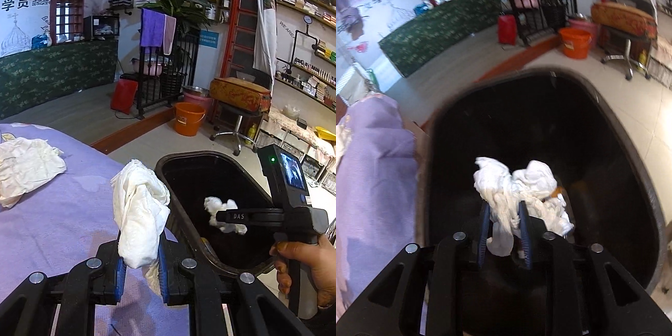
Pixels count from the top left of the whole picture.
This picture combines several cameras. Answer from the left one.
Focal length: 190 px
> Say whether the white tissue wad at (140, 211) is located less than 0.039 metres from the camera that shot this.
No
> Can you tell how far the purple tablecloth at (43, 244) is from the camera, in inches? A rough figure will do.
About 7 inches
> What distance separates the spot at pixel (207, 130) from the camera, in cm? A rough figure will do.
About 200 centimetres
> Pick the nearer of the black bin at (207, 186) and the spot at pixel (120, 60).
The black bin at (207, 186)
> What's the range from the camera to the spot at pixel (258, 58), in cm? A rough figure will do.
About 152 centimetres
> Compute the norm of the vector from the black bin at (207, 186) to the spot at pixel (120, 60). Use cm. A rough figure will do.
About 289 centimetres
